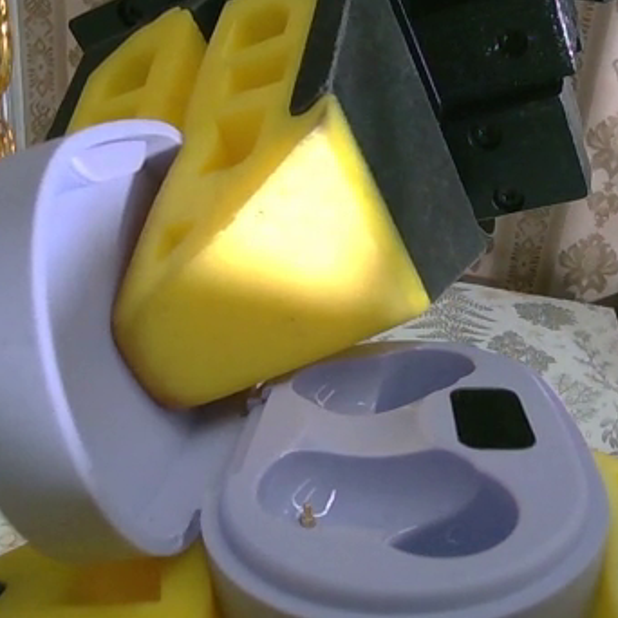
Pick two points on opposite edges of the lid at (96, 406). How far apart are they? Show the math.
Real size ≈ 3.7 cm
Edges: (37, 147), (131, 555)
Size in pixels = sqrt((131 - 37)^2 + (555 - 147)^2) = 419 px
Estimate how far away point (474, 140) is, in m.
0.14
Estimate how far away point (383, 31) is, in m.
0.10
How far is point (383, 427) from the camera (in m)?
0.08
